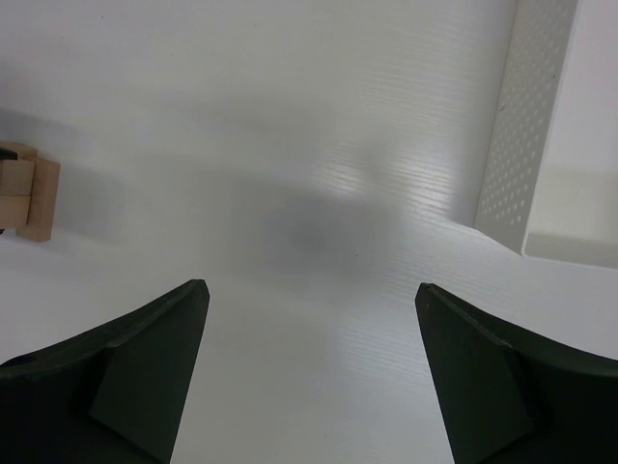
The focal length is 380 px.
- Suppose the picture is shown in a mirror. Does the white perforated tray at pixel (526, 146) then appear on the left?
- Yes.
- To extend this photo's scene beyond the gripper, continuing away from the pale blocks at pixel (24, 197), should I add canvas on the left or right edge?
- Right.
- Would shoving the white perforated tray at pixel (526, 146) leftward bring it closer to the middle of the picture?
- Yes.
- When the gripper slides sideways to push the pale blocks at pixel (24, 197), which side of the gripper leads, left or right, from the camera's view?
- Left.
